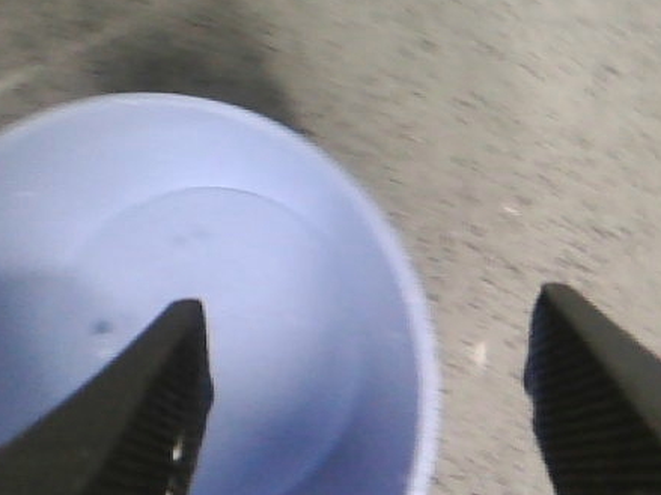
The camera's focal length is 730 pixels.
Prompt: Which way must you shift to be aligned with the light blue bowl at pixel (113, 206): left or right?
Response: Left.

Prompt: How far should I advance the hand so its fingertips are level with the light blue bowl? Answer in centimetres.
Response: 12.7 cm.

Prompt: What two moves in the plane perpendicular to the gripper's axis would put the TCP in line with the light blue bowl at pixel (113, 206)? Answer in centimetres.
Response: Left: 8.5 cm, down: 3.5 cm.

